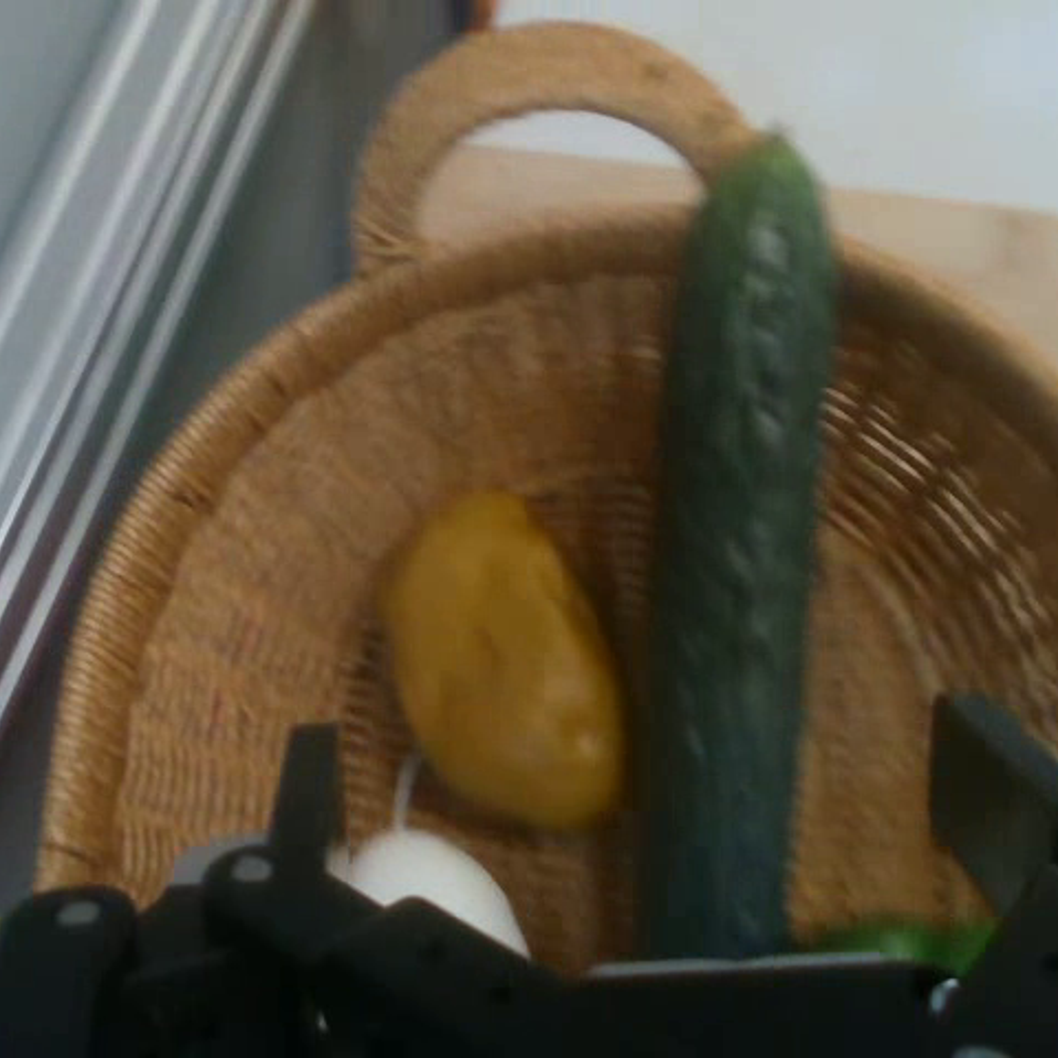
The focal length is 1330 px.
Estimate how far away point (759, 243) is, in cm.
30.9
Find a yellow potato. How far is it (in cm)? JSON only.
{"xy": [501, 662], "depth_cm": 33.5}
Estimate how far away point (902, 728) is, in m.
0.350
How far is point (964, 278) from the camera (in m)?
0.411
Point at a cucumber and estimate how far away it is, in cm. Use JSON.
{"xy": [746, 552], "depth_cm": 30.3}
